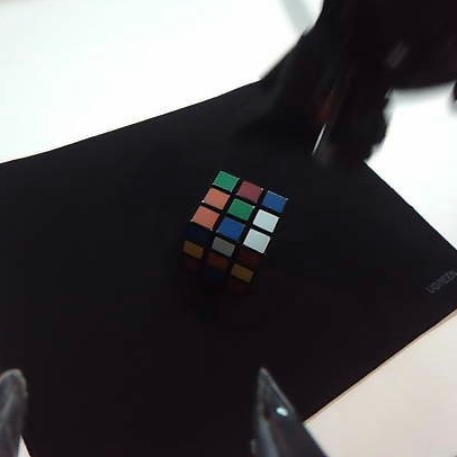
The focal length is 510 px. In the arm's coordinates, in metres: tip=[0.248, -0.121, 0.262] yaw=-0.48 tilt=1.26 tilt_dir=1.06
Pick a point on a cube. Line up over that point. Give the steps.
Cube: at (236, 217)
Spot straight below the gripper: below the image
Error right in the image ≈ 0.060 m
Error up in the image ≈ 0.192 m
Image right, in the arm's axes = (cos(yaw), sin(yaw)) = (cos(-0.48), sin(-0.48)) = (0.887, -0.462)
Image up, in the arm's axes = (-sin(yaw), cos(yaw)) = (0.462, 0.887)
Move = error right × image right + error up × image up = 0.060 × (0.887, -0.462) + 0.192 × (0.462, 0.887) = (0.142, 0.143) m
Goal = tip + move = (0.248, -0.121) + (0.142, 0.143) = (0.390, 0.022) m
Length of the move = √(0.142² + 0.143²) = 0.202 m
Lined up already (within 0.02 m)? 0.202 ≥ 0.02, so no
